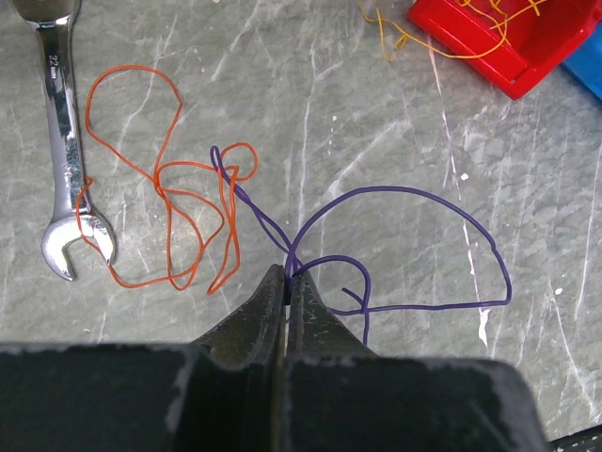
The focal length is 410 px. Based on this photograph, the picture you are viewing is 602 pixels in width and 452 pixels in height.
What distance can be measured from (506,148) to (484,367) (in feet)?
1.266

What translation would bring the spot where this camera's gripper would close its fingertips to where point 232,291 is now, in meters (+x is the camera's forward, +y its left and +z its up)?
(0.171, 0.051, -0.033)

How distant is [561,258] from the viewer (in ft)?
1.228

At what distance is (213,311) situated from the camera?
0.317 m

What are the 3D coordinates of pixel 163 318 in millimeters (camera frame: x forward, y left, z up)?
(310, 104, -70)

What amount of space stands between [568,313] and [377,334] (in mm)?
191

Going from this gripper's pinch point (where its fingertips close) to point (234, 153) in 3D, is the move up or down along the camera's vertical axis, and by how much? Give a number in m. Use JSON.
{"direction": "up", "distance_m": 0.075}

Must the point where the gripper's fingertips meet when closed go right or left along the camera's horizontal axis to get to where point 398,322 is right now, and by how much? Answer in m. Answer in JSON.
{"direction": "right", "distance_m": 0.086}

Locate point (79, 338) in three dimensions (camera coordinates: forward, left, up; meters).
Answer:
(0.299, 0.162, -0.083)

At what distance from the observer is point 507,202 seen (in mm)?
366

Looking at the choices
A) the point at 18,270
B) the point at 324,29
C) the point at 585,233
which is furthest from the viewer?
the point at 585,233

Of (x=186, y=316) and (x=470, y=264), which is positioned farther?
(x=470, y=264)

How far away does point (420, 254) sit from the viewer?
34.9 centimetres

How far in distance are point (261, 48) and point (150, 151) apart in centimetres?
12.1

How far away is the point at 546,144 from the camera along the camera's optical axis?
37.5 cm

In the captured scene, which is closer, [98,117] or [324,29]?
[98,117]

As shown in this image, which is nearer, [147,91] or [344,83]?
[147,91]

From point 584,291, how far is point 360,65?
29.9 centimetres

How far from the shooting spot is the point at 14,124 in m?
0.296

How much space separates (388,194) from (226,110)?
0.151m

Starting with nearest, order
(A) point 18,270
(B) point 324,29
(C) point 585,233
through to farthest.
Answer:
(A) point 18,270 → (B) point 324,29 → (C) point 585,233

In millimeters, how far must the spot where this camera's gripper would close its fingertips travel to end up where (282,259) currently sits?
179

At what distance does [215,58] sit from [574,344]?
41.0 cm

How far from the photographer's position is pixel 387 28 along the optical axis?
35.1cm

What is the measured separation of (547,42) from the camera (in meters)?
0.325

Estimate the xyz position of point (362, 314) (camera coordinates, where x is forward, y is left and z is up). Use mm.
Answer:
(338, -52, -74)

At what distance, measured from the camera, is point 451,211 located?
355mm
